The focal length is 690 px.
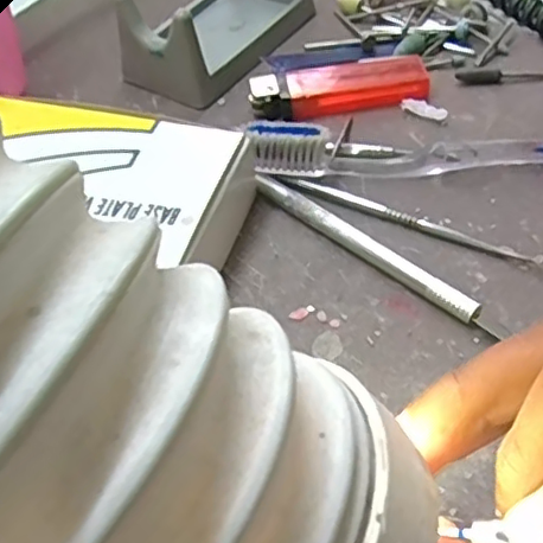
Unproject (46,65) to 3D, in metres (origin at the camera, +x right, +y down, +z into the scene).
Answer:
(-0.116, -0.106, 0.369)

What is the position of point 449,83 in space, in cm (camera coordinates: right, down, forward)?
(8.2, -8.6, 32.3)

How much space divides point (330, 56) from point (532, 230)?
0.140m

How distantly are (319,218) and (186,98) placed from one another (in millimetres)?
103

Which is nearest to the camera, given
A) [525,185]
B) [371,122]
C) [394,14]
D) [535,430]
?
[535,430]

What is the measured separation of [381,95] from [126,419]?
0.890 ft

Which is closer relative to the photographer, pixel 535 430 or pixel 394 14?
pixel 535 430

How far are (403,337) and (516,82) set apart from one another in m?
0.154

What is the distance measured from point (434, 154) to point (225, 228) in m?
0.091

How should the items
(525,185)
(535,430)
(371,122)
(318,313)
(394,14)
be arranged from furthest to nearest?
1. (394,14)
2. (371,122)
3. (525,185)
4. (318,313)
5. (535,430)

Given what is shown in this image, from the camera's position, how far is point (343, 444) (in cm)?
8.7

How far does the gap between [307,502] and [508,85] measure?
0.283 metres

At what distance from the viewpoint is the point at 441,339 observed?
0.232m

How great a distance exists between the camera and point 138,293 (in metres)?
0.073

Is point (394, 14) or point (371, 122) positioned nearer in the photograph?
point (371, 122)

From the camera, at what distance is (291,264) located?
26.0cm

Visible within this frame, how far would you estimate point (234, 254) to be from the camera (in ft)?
0.878

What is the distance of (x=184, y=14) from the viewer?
0.305m

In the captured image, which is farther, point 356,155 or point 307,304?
point 356,155

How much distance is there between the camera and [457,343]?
23.0 centimetres

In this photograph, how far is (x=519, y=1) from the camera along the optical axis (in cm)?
35.0

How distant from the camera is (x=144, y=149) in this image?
0.859 ft

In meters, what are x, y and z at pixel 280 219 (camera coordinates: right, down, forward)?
(0.004, -0.020, 0.276)
